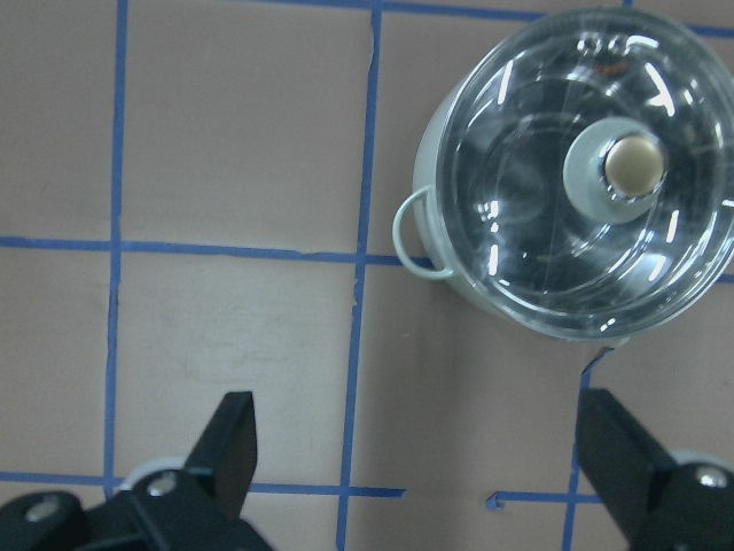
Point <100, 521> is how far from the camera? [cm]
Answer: ~9.7 cm
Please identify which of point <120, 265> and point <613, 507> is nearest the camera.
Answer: point <613, 507>
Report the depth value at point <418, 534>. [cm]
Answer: ~55.4 cm
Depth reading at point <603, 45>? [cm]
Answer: ~40.0 cm
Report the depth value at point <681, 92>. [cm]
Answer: ~40.6 cm
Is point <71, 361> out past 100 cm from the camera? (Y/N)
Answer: N
